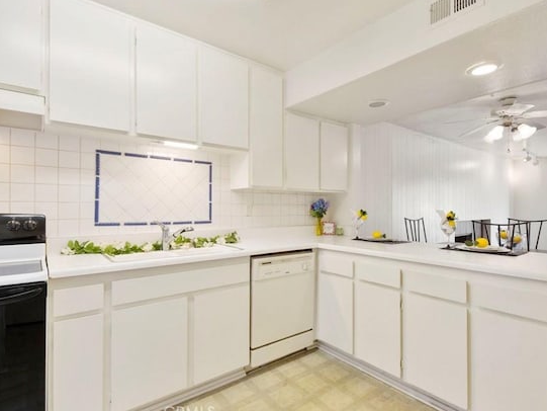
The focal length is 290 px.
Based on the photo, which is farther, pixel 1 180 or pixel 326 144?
pixel 326 144

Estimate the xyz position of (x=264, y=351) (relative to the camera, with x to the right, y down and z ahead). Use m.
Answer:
(-0.06, 1.06, 2.14)

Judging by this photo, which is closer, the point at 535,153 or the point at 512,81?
the point at 512,81

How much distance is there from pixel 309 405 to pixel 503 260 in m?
1.41

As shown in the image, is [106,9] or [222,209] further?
[222,209]

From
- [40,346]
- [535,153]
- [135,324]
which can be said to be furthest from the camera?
[535,153]

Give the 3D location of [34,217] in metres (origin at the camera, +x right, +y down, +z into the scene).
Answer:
(-1.31, 0.06, 1.69)

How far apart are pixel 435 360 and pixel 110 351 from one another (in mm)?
1810

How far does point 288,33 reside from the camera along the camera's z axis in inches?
79.4

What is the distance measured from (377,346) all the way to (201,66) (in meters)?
2.33

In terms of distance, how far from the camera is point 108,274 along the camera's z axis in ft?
5.19

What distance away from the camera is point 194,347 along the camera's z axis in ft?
6.00

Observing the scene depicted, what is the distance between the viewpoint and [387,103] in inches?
95.0

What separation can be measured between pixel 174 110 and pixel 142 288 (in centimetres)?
117

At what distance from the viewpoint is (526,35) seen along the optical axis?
1.42 m

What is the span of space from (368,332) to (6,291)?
2.02 m

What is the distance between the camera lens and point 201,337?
1.85 m

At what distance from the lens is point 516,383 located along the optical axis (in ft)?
4.48

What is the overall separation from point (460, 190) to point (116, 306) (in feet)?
18.4

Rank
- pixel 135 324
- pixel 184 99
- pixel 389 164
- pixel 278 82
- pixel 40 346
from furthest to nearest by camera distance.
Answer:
pixel 389 164 > pixel 278 82 > pixel 184 99 > pixel 135 324 > pixel 40 346

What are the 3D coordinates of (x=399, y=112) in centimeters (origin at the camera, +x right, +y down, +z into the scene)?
(117, -85, 265)

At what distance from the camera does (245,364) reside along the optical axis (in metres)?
2.04

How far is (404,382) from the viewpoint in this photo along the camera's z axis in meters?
1.85
